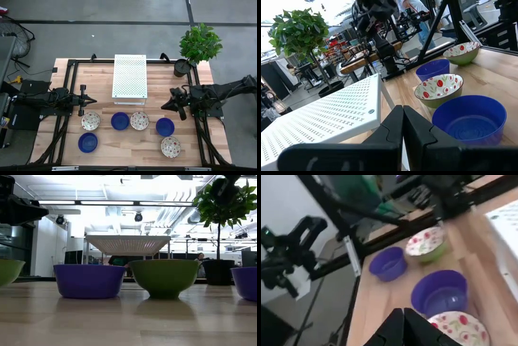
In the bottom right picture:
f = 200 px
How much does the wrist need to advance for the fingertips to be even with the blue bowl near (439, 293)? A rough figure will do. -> 318 mm
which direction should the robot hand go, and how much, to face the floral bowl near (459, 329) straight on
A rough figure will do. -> 121 mm to the right, then 144 mm down
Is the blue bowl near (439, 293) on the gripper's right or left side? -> right
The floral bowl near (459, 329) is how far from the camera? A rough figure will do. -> 349 mm
